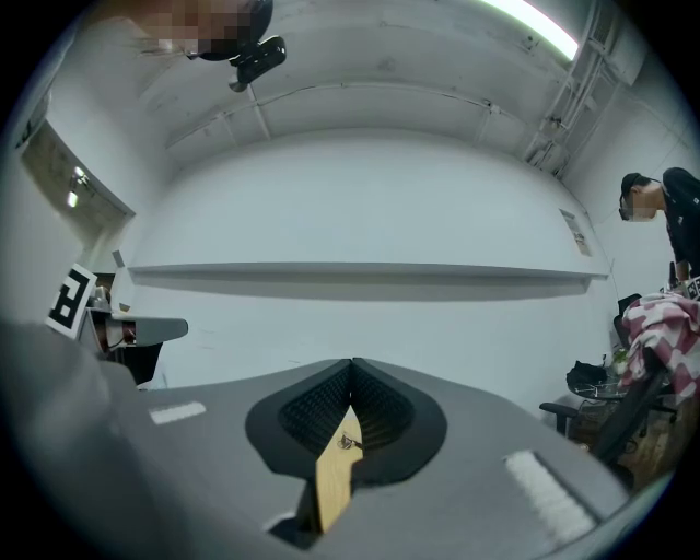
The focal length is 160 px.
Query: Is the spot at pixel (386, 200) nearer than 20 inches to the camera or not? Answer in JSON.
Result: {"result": false}
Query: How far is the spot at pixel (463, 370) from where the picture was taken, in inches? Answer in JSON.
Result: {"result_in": 27.6}
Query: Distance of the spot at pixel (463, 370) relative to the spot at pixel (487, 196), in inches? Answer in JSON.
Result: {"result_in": 46.3}
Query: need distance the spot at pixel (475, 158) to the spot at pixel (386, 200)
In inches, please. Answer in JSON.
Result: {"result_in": 46.3}
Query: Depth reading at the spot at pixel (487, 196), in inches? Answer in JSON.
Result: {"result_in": 36.8}
